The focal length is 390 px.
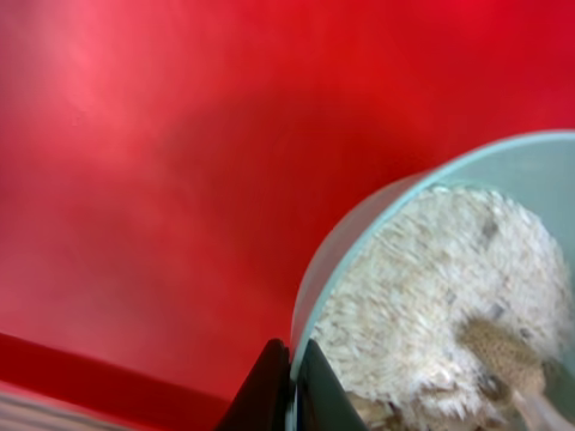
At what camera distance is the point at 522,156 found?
111 mm

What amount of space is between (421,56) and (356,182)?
0.05 meters

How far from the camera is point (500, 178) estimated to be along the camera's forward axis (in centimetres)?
11.8

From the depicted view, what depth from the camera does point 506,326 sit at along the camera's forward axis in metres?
0.13

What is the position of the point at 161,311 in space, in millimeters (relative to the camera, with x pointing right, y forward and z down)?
(-50, 154, 38)

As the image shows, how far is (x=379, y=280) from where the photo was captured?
124mm

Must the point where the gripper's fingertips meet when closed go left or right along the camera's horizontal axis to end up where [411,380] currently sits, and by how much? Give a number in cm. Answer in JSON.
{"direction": "right", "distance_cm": 4.0}

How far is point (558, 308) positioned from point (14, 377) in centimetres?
20.0

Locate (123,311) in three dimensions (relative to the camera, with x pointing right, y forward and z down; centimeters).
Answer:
(-6.5, 15.4, 3.8)

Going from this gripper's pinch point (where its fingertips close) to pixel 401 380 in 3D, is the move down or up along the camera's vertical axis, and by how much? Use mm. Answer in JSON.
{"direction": "down", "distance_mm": 19}

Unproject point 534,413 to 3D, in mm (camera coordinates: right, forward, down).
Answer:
(84, 131, 68)

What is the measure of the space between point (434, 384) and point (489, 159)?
7.5 cm

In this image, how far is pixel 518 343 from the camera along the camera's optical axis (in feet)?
0.43

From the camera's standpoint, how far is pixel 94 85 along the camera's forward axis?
0.14 meters

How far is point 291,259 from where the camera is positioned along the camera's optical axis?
0.15 m

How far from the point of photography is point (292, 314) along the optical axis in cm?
15.5

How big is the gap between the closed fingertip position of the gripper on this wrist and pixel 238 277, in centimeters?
6.2

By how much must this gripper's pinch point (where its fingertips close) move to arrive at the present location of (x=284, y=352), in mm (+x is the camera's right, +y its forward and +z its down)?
(-1, -11, -5)

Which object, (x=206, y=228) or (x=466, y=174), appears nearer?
(x=466, y=174)

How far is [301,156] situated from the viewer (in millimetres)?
146

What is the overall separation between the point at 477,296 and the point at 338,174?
0.210 ft

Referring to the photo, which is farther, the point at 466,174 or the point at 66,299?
the point at 66,299

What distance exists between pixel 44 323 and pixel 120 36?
0.373 ft

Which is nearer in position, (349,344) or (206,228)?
(349,344)

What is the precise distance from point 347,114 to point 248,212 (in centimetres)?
5.2
